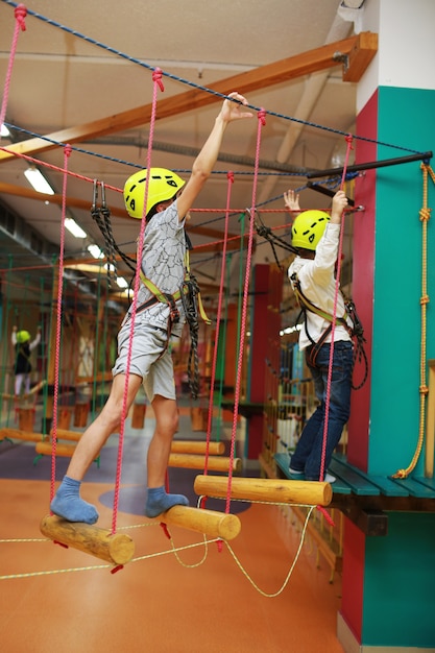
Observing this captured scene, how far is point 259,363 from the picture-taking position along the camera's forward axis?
7.43 meters

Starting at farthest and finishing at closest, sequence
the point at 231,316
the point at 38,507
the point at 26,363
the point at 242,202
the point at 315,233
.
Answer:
the point at 231,316
the point at 26,363
the point at 242,202
the point at 38,507
the point at 315,233

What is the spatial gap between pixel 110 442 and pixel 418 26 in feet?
23.8

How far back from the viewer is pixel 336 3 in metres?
3.35

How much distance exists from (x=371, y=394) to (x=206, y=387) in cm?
702

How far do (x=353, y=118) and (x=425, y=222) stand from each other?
231 cm

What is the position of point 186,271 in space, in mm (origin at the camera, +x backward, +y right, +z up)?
(-2205, -120, 210)

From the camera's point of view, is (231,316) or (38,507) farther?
(231,316)

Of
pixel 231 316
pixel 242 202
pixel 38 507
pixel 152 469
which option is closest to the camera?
pixel 152 469

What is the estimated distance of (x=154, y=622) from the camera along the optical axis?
114 inches

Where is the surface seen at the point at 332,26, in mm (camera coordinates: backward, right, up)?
(-3523, 703, 1837)

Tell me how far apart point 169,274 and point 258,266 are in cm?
547

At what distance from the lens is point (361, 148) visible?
3.03m

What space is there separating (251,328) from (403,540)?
505cm

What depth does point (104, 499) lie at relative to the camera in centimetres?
516

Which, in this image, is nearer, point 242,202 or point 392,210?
point 392,210

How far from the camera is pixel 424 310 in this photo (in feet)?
9.04

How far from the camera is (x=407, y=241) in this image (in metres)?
2.80

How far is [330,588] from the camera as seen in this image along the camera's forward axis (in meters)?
3.48

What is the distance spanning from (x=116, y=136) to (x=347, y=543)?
4.04m

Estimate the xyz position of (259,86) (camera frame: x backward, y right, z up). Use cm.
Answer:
(-330, 24, 138)

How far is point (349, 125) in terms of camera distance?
16.1 ft
